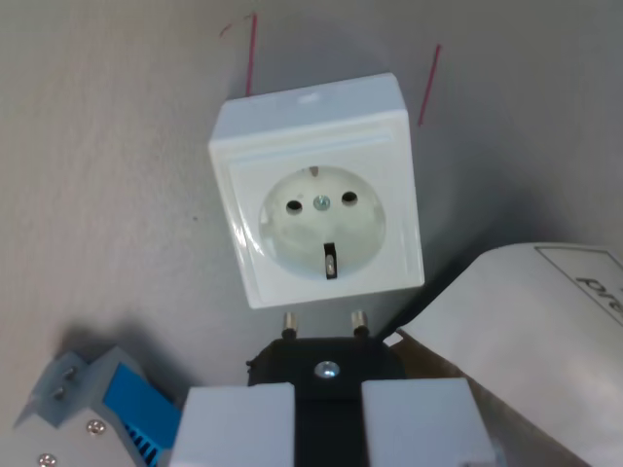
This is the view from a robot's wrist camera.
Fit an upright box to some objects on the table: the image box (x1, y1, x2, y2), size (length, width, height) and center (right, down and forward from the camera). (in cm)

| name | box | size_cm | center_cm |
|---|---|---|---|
| white power socket | [209, 74, 423, 308] | [6.1, 5.9, 5.2] | [0.3, -1.7, 20.6] |

